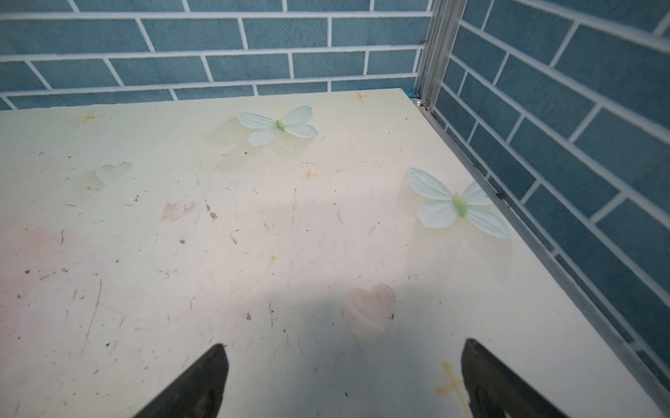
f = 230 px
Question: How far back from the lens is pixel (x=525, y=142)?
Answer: 28.1 centimetres from the camera.

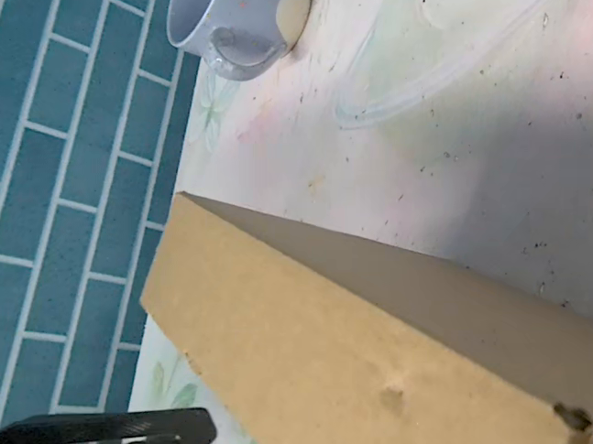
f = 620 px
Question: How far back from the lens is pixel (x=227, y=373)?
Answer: 18.4 centimetres from the camera.

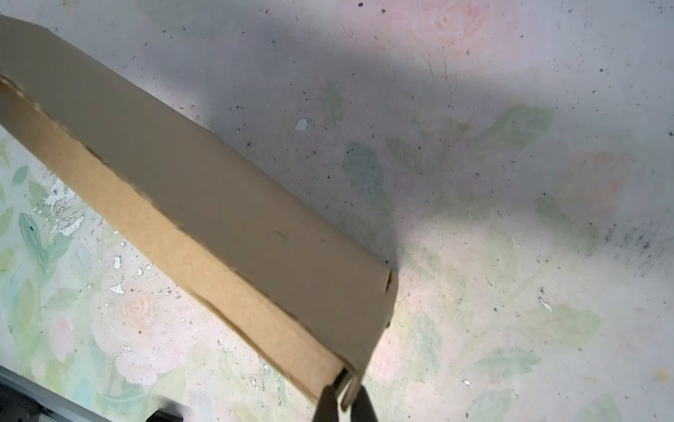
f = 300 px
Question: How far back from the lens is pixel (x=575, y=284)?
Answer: 21.4 centimetres from the camera.

